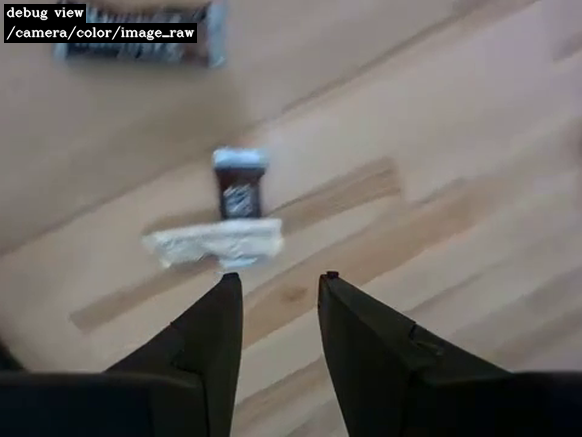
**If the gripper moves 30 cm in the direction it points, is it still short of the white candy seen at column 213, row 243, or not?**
no

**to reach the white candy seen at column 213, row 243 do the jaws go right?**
no

